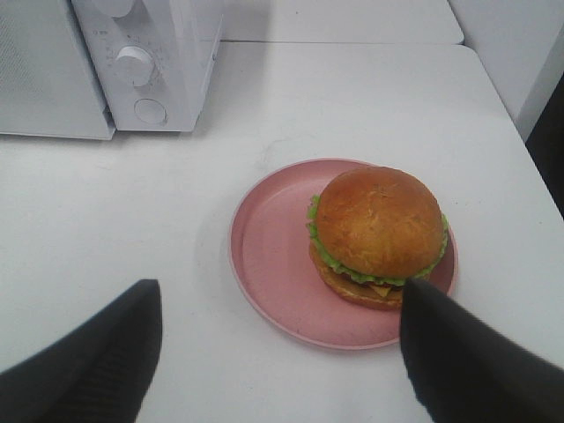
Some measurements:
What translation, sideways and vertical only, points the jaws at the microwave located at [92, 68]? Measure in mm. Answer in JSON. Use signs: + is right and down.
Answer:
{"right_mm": -194, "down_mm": -29}
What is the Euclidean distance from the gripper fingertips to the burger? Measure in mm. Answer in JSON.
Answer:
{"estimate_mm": 219}
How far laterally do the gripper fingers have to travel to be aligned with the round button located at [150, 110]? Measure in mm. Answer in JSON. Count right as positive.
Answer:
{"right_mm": -142}
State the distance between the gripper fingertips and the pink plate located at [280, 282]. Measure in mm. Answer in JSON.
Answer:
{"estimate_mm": 285}
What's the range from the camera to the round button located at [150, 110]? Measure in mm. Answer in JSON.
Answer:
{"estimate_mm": 506}
